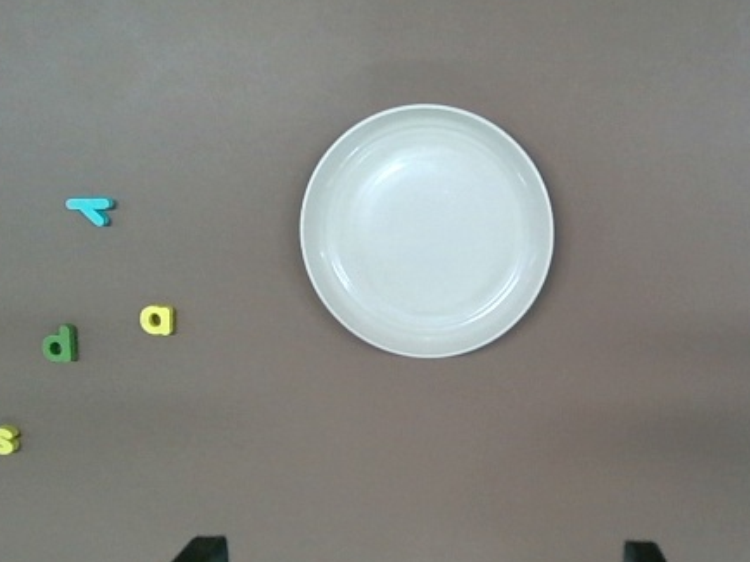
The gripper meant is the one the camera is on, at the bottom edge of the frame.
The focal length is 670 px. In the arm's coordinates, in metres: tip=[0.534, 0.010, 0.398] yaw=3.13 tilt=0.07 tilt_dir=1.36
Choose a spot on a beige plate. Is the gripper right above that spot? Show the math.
Beige plate: pixel (427, 229)
Spot straight below the gripper: (465, 294)
Error right in the image ~ -0.030 m
Error up in the image ~ 0.055 m
Image right, in the arm's axes = (cos(yaw), sin(yaw)) = (cos(3.13), sin(3.13)) = (-1.000, 0.012)
Image up, in the arm's axes = (-sin(yaw), cos(yaw)) = (-0.012, -1.000)
Move = error right * image right + error up * image up = -0.030 * (-1.000, 0.012) + 0.055 * (-0.012, -1.000) = (0.029, -0.055) m
New position = tip + move = (0.534, 0.010) + (0.029, -0.055) = (0.563, -0.045) m
Distance to move = sqrt(0.029**2 + (-0.055)**2) = 0.062 m
Lined up (within 0.02 m)? 0.062 >= 0.02, so no
